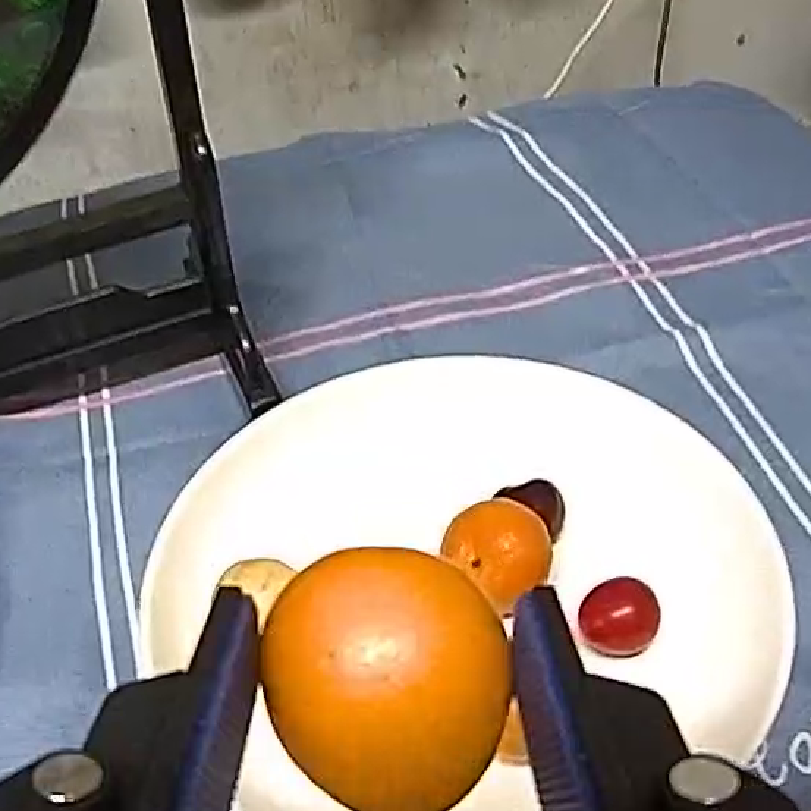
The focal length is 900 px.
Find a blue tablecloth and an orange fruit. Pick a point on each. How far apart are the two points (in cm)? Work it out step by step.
Blue tablecloth: pixel (676, 272), depth ≈ 49.7 cm
Orange fruit: pixel (386, 682), depth ≈ 10.8 cm
Offset across the image ≈ 19.6 cm
Depth offset = 49.7 − 10.8 = 38.9 cm
Distance = √(offset across the image² + depth offset²) = √(19.6² + 38.9²) = 43.6 cm
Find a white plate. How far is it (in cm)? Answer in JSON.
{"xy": [691, 477], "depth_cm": 38.3}
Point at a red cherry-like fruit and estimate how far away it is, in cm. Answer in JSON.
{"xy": [621, 616], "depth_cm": 32.8}
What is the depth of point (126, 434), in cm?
45.9
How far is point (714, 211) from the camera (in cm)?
54.1
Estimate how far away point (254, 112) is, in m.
1.113
